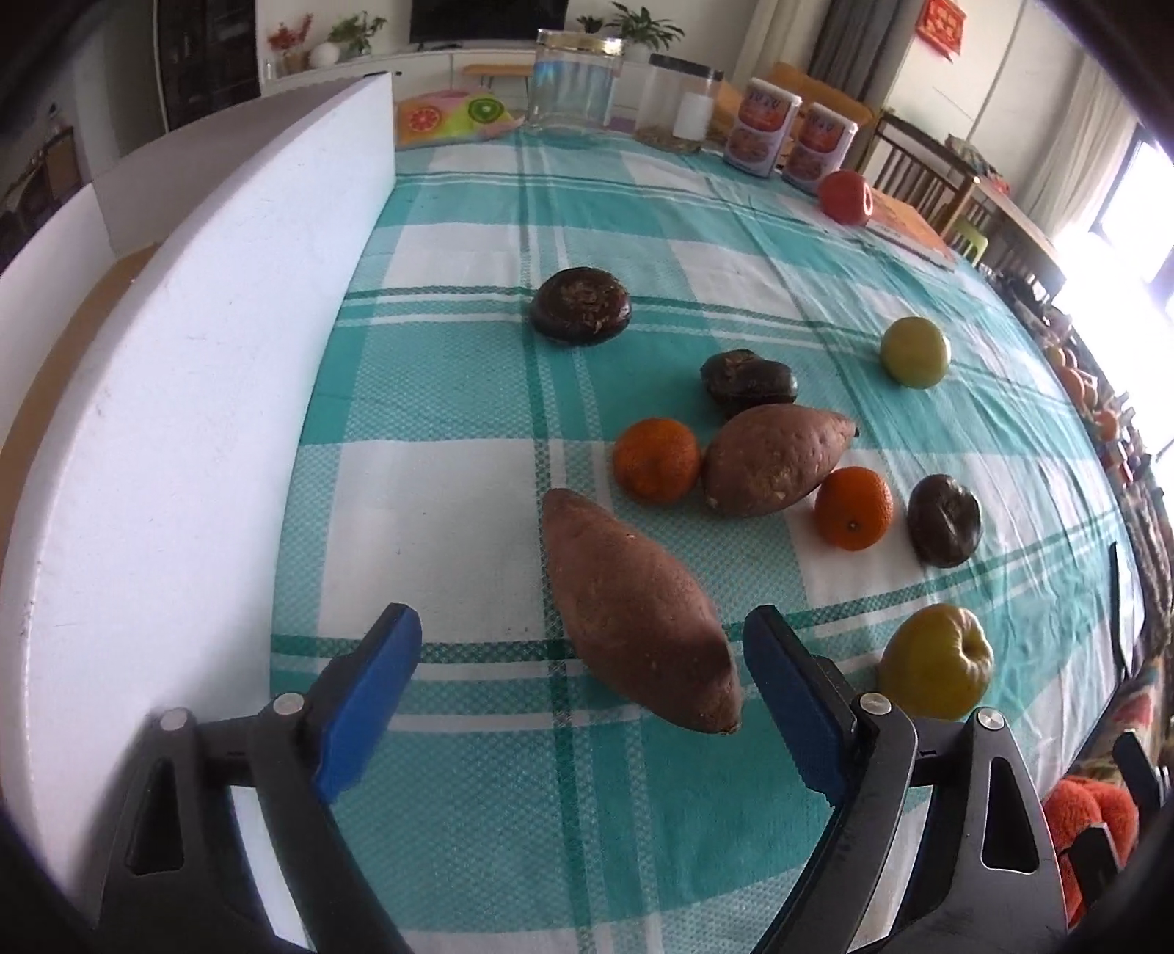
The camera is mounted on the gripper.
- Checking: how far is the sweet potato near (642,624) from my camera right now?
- Around 4.3 inches
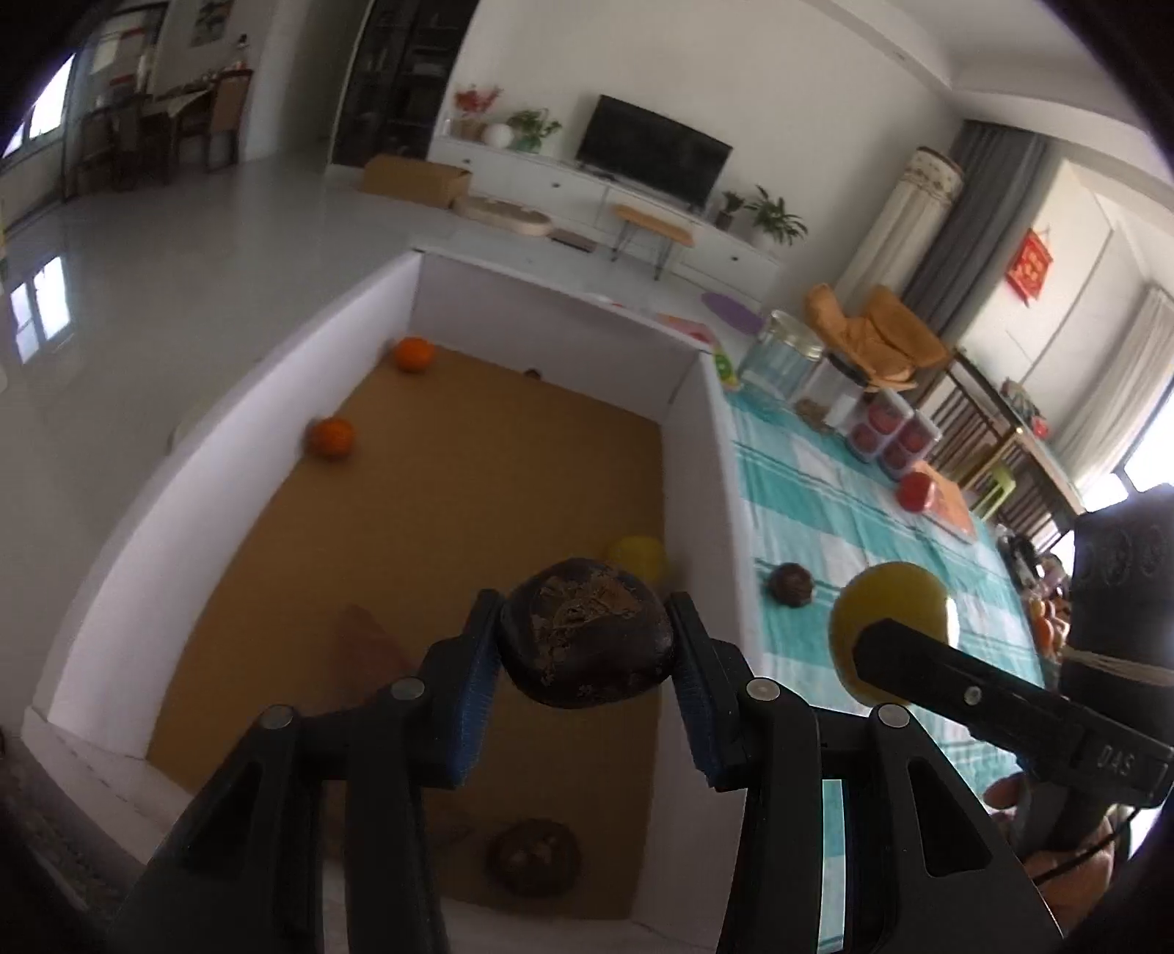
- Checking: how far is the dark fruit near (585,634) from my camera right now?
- Around 3.7 inches
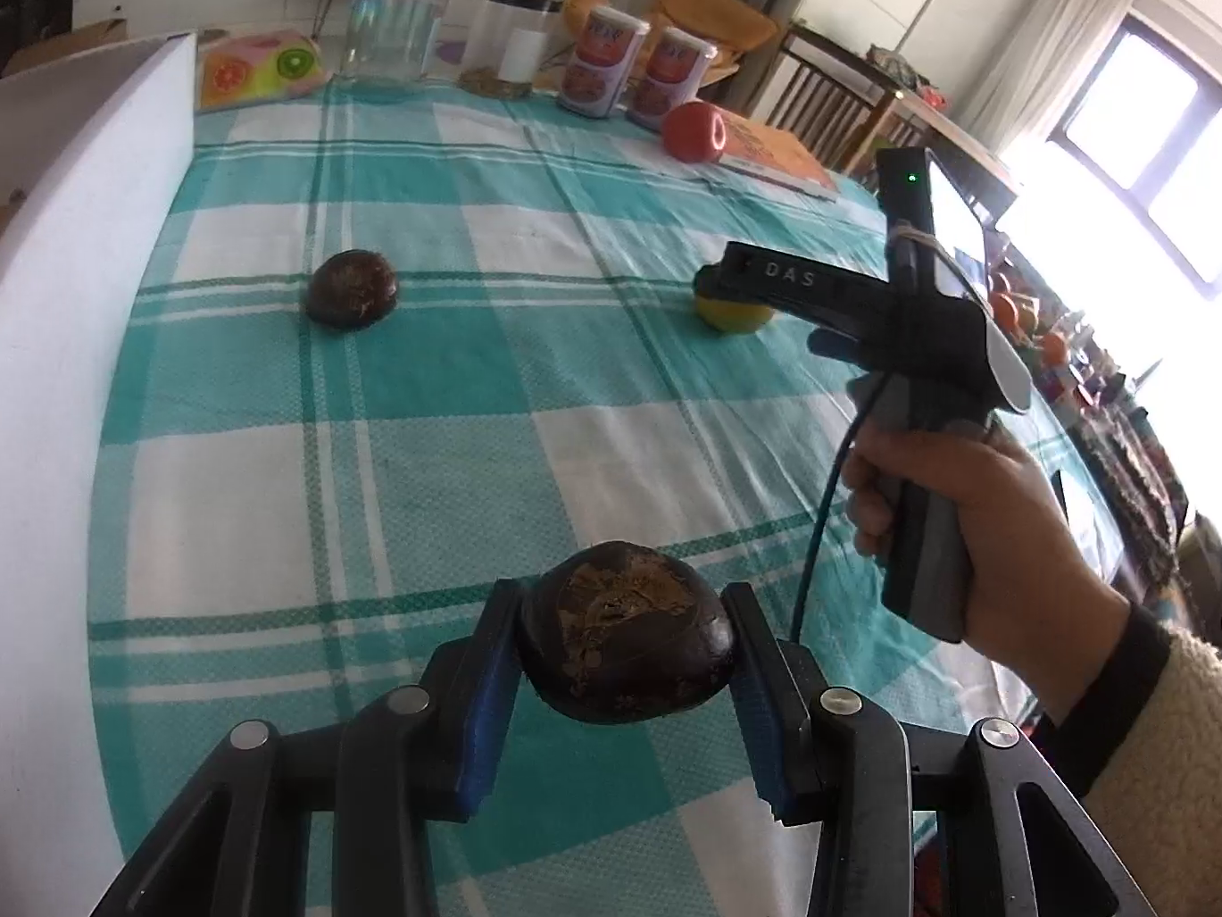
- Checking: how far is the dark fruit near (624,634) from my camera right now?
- Around 3.6 inches
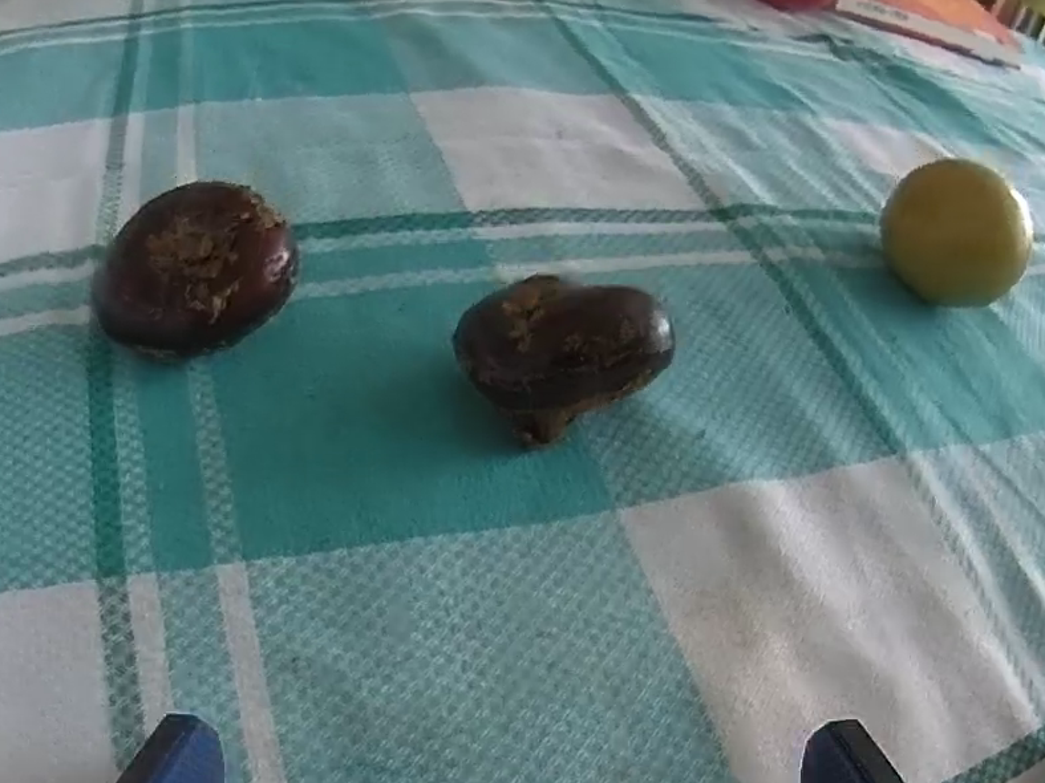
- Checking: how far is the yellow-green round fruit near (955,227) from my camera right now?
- Around 8.3 inches
